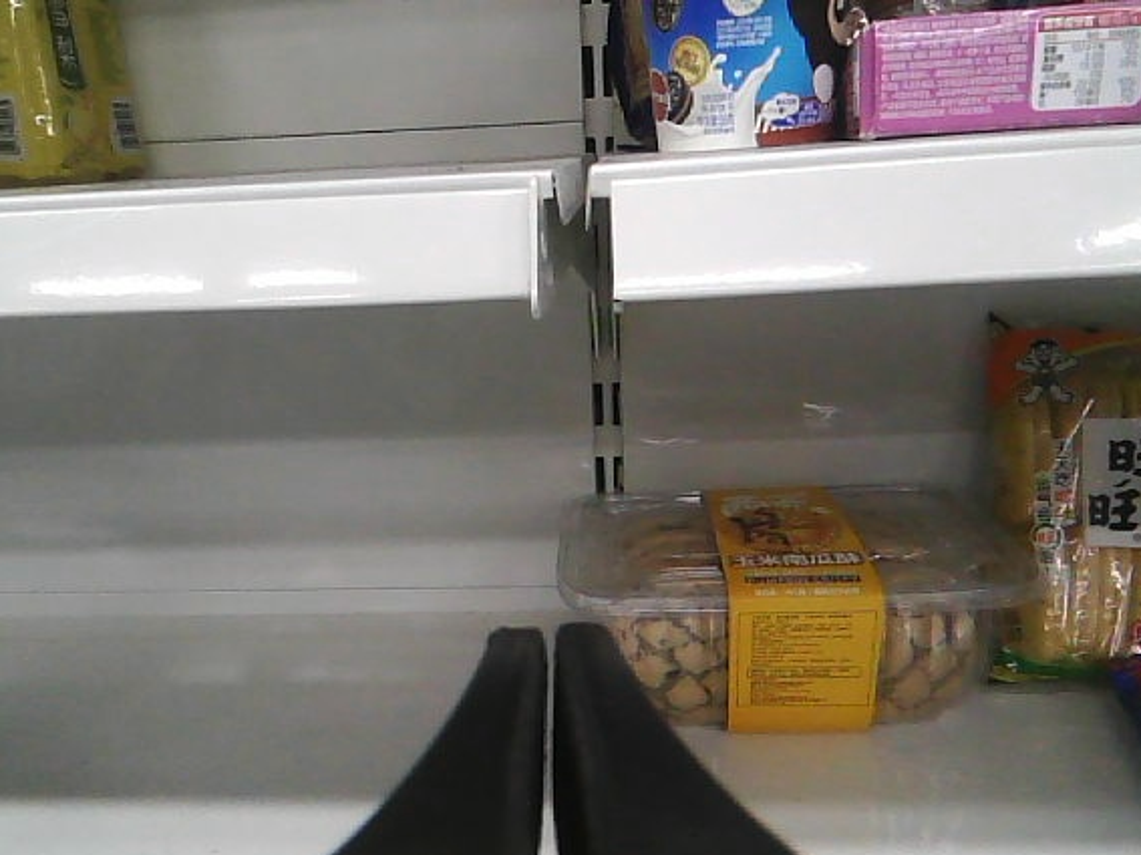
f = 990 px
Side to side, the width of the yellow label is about 2.9 inches.
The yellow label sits 18.9 inches from the camera.
